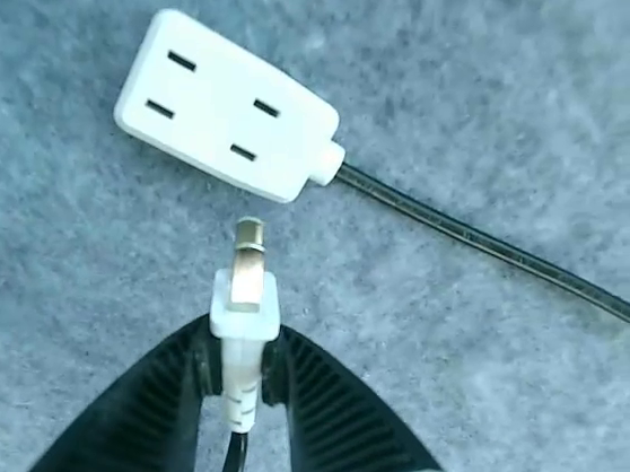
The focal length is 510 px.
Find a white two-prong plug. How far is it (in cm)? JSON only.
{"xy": [243, 311], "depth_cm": 11.4}
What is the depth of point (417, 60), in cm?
13.5
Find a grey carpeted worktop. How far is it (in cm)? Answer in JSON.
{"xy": [20, 311], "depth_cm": 15.8}
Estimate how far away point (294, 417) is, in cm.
9.7
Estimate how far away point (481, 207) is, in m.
0.15
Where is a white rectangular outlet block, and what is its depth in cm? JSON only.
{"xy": [225, 107], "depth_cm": 11.8}
